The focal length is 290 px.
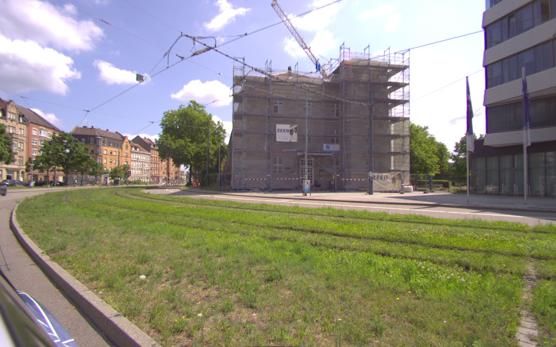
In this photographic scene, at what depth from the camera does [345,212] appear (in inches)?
465

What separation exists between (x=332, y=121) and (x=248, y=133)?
10506mm

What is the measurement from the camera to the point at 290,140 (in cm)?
3247

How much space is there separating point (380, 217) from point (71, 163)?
228 ft

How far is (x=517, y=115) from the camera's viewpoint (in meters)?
25.3

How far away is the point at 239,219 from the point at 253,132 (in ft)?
74.5

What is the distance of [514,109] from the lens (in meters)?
25.6

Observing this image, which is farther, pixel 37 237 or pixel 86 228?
pixel 86 228

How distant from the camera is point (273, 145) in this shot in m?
33.6

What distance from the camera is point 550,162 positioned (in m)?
24.7

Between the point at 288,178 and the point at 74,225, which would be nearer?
the point at 74,225

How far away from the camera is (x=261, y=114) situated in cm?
3203

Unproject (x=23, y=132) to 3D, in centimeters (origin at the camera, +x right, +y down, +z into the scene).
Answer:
(-6369, -980, 7343)

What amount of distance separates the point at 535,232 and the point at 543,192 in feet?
77.9

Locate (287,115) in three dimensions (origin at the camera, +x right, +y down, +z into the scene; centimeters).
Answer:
(157, -655, 3414)

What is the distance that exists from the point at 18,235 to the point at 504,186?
35.8 metres

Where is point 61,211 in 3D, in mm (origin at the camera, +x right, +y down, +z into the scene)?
(-9284, 1673, 12618)

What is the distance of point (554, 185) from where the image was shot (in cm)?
2442

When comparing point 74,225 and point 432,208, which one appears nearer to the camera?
point 74,225

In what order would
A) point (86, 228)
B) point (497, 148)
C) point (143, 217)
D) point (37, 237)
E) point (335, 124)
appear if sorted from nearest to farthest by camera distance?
point (37, 237) < point (86, 228) < point (143, 217) < point (497, 148) < point (335, 124)

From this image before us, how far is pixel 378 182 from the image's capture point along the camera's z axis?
2850 centimetres

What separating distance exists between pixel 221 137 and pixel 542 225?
180ft

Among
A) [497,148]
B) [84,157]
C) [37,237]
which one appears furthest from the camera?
[84,157]
